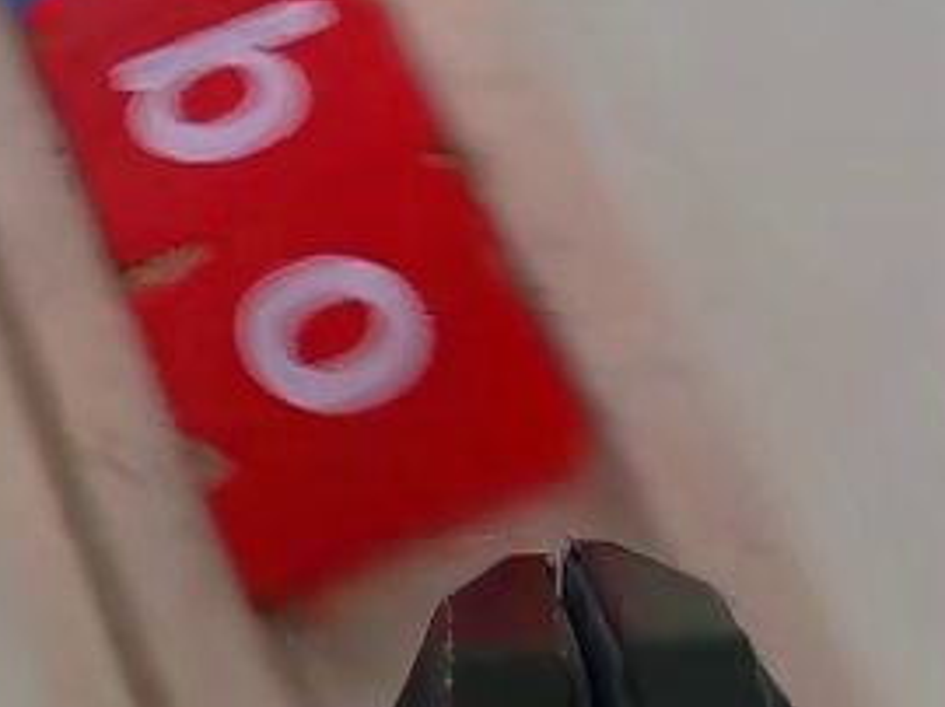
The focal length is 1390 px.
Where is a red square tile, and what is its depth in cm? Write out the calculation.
Location: (225, 71)
Opposite edges: (69, 137), (387, 18)
Size in the image = √((387 − 69)² + (137 − 18)²) = 340 px
Actual size ≈ 2.8 cm
Distance from the camera = focal length × actual size / size in the image = 1390 × 2.8 / 340 = 11.4 cm
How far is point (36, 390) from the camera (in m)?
0.107
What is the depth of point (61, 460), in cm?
10.6
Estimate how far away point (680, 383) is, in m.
0.115
